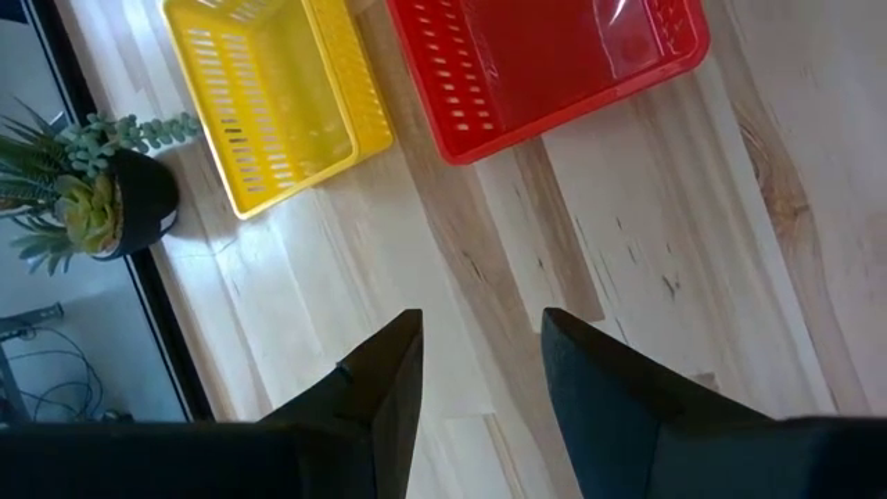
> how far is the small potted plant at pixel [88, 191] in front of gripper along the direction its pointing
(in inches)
approximately 9.7 inches
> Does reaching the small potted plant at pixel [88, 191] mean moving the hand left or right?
left
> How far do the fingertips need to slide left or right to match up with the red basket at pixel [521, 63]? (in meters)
right 0.030 meters
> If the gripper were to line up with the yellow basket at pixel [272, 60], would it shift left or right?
left
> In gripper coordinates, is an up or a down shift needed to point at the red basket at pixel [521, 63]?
up
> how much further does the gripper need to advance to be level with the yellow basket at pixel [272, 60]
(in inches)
approximately 10.4 inches
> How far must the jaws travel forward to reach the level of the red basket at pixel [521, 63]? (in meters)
approximately 0.171 meters
